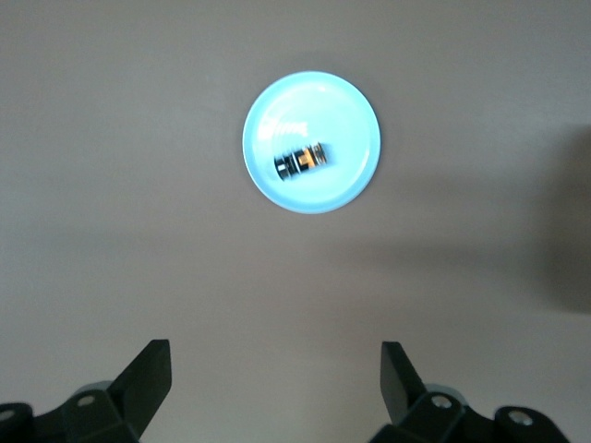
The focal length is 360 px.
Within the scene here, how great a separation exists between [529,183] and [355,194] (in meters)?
0.23

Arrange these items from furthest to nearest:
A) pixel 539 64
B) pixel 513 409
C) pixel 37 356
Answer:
1. pixel 37 356
2. pixel 539 64
3. pixel 513 409

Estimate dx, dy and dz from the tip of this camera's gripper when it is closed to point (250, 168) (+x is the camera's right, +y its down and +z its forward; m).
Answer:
(-0.055, -0.141, 0.329)

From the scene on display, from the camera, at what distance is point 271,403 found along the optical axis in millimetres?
591

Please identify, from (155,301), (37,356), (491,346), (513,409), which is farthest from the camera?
(37,356)

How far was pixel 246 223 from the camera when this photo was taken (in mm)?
531

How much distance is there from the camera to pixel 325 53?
1.540ft

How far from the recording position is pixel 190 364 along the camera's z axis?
592 mm

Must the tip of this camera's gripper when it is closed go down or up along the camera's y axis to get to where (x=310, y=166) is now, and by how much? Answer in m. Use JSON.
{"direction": "up", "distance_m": 0.140}

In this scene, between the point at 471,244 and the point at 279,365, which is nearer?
the point at 471,244

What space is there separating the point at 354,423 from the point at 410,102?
501mm

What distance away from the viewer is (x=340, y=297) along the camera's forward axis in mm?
538

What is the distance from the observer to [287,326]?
557 mm

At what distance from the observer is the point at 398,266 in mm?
518

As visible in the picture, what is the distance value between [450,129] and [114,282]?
556 mm

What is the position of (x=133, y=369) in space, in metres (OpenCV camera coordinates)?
(-0.057, 0.050, 0.123)

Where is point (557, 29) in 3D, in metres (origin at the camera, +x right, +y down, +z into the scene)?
(0.316, -0.240, 0.434)

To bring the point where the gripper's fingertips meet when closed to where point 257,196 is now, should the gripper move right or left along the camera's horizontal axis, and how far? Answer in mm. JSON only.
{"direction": "left", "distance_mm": 49}

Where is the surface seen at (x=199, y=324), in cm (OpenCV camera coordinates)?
(-16.0, 15.9, 57.4)

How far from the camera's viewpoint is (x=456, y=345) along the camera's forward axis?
53.3 centimetres

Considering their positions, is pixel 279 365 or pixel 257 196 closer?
pixel 257 196

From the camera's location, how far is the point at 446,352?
21.14 inches

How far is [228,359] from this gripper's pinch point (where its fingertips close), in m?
0.46

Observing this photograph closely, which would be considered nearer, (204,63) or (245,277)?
(204,63)

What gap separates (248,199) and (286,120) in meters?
0.12

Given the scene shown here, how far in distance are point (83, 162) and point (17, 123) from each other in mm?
117

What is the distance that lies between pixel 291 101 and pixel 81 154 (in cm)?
32.9
